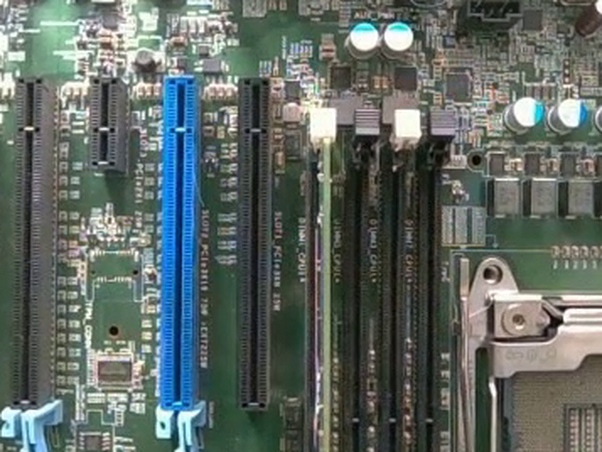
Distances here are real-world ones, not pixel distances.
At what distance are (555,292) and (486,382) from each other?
33 millimetres

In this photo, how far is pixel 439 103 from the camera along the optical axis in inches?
7.62

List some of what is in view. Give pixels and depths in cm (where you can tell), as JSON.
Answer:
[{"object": "CPU socket", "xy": [592, 420], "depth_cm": 18.8}, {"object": "ram", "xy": [326, 304]}]

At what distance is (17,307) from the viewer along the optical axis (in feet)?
0.595

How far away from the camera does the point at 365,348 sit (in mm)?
188

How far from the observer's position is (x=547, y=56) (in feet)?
0.639

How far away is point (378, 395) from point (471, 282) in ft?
0.137

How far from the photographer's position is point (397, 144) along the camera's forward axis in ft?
0.583

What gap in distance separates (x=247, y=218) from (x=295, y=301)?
0.028 m

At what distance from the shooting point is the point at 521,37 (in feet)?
0.639

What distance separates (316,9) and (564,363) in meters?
0.122

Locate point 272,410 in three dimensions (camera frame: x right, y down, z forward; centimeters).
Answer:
(-0.8, 5.3, 18.9)

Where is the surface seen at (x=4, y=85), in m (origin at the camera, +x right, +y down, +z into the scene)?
(-0.086, -0.041, 0.191)

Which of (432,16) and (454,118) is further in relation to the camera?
(432,16)

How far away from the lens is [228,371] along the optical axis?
18.9cm

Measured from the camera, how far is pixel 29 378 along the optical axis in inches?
7.00
